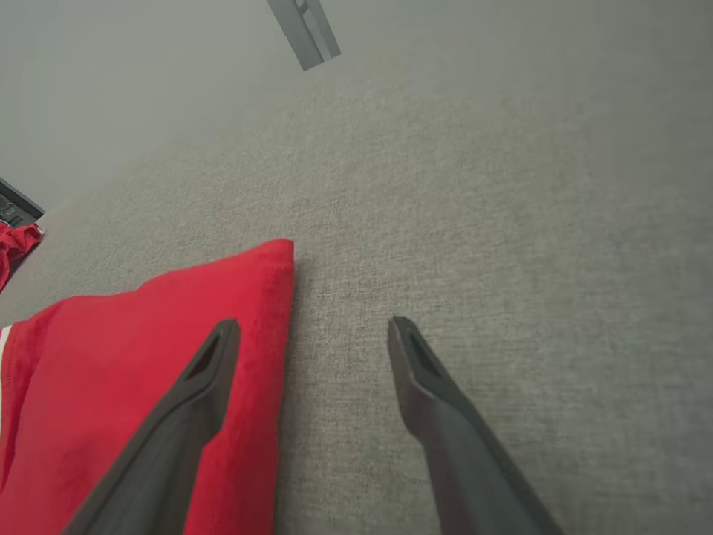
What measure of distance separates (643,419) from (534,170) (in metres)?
0.086

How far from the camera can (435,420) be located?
75mm

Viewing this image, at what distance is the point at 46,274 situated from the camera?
308 mm

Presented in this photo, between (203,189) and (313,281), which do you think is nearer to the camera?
(313,281)

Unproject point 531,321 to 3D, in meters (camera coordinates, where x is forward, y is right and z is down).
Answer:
(0.109, 0.048, 0.015)

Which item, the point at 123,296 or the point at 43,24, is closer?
the point at 123,296

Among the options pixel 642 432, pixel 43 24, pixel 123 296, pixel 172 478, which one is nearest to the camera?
pixel 172 478

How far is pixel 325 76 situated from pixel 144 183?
7.62 inches

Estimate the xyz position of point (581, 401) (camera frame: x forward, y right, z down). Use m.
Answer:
(0.094, 0.053, 0.032)

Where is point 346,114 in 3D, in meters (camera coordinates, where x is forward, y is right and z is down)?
(0.227, -0.007, -0.094)

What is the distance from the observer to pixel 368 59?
27.3 centimetres

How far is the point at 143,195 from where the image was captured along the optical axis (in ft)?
1.006

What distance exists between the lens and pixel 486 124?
0.544ft

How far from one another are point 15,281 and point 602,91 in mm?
508

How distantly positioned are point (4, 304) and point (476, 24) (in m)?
0.474

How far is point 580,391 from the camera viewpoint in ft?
0.312

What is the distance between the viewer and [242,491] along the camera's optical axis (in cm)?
10.0

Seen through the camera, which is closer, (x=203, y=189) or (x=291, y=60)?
(x=203, y=189)

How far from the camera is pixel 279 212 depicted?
19.2 cm

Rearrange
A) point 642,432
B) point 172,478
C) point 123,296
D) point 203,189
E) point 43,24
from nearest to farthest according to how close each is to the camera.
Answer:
1. point 172,478
2. point 642,432
3. point 123,296
4. point 203,189
5. point 43,24

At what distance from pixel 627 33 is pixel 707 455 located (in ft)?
0.567

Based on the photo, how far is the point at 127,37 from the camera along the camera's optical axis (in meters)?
0.595

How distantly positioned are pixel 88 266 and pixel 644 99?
0.350 metres
